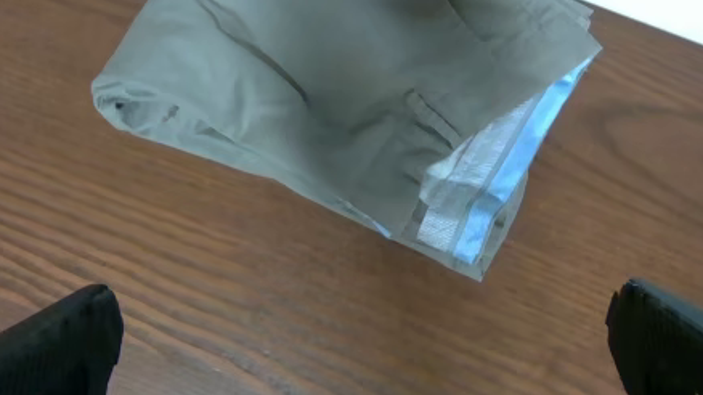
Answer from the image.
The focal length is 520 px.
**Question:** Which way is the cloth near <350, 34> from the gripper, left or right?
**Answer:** left

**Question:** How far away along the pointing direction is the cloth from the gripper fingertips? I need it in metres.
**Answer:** approximately 0.276 metres

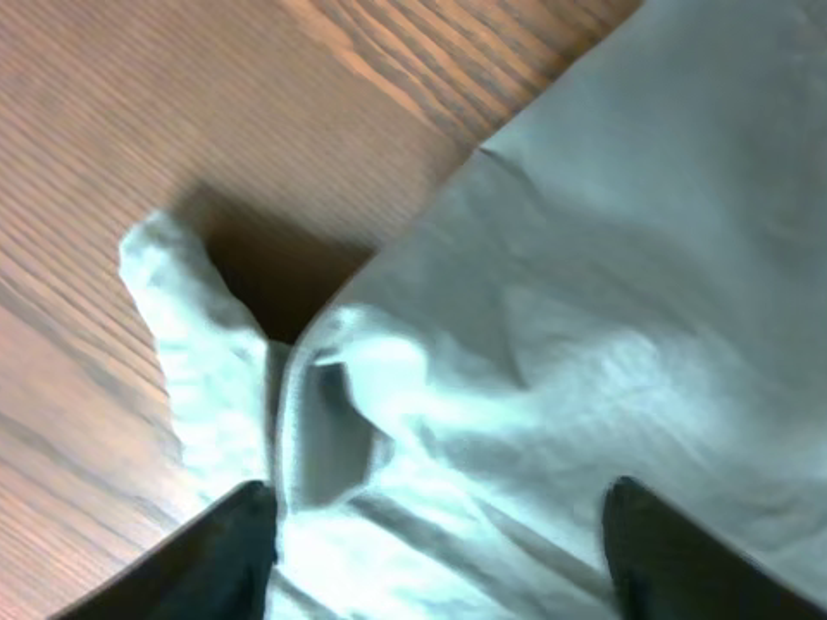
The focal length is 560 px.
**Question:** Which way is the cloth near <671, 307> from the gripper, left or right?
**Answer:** right

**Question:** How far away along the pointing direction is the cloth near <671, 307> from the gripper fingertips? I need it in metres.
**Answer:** approximately 0.149 metres

